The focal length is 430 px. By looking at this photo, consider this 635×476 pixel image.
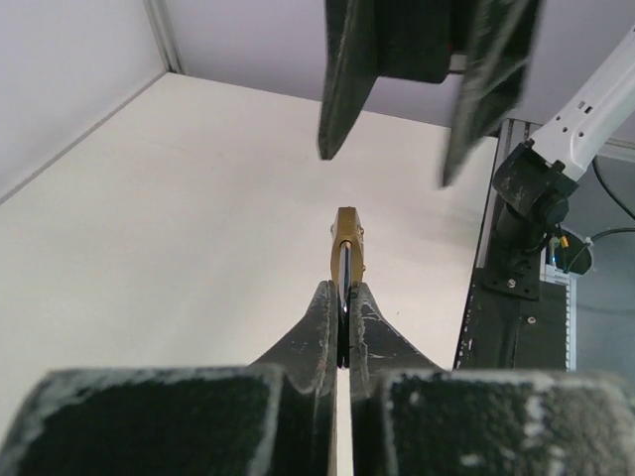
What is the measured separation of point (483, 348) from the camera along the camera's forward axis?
1.582 feet

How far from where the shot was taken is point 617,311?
0.502 m

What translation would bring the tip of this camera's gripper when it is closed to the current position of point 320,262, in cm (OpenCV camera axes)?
(-0.4, 1.5, 43.2)

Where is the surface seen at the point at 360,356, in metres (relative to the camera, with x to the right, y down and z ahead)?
(0.009, 0.024, 0.084)

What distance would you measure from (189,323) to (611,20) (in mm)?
746

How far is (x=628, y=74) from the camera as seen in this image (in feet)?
1.331

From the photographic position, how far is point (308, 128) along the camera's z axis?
786 mm

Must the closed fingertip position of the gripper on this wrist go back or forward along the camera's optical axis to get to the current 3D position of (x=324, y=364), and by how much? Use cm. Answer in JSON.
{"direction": "back", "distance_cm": 7.0}

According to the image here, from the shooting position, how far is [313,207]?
25.53 inches

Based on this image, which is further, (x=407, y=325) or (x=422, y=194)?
(x=422, y=194)

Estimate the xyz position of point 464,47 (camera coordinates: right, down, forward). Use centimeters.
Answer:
(7.6, -9.9, 21.4)

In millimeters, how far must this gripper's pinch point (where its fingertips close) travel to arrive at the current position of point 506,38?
120

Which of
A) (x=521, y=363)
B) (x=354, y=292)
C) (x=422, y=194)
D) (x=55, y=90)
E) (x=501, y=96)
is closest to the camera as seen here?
(x=354, y=292)

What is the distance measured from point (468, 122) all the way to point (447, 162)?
0.017 metres

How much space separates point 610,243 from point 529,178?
0.705ft

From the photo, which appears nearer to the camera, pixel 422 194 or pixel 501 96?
pixel 501 96

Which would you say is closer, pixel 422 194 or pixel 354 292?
pixel 354 292

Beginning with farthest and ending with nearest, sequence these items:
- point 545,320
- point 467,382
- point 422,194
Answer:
point 422,194 → point 545,320 → point 467,382

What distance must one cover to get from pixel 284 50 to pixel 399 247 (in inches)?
19.83

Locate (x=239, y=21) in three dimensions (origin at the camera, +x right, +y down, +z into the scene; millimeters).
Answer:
(-151, -427, 850)

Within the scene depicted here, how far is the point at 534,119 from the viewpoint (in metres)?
0.760

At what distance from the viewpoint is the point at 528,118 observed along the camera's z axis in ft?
2.503

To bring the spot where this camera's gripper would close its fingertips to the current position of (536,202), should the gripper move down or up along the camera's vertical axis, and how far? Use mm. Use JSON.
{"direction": "up", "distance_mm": 59}

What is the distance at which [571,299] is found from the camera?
0.515 metres

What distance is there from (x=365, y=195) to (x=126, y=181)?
386mm

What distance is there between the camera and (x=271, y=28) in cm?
83.5

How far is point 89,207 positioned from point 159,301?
230 mm
